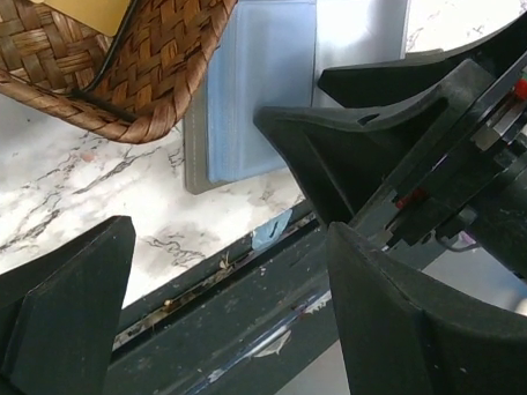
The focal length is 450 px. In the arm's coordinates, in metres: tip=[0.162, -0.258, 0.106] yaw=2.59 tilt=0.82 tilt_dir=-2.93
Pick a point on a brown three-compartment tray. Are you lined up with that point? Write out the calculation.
Brown three-compartment tray: at (127, 87)
Where the gripper would land, going straight down: (113, 163)
Offset right in the picture ≈ -0.008 m (as if seen from straight overhead; perspective puts the point's pixel right of the landing spot)
Offset up in the picture ≈ 0.043 m
Picture right, in the arm's axes = (cos(yaw), sin(yaw)) = (cos(2.59), sin(2.59)) = (-0.852, 0.524)
Picture up, in the arm's axes = (-sin(yaw), cos(yaw)) = (-0.524, -0.852)
Move = offset right · picture right + offset up · picture up = -0.008 · (-0.852, 0.524) + 0.043 · (-0.524, -0.852) = (-0.016, -0.041) m
Goal = tip + move = (0.162, -0.258) + (-0.016, -0.041) = (0.146, -0.299) m
Length of the move = √((-0.016)² + (-0.041)²) = 0.044 m
Lined up (within 0.02 m)? 0.044 ≥ 0.02, so no
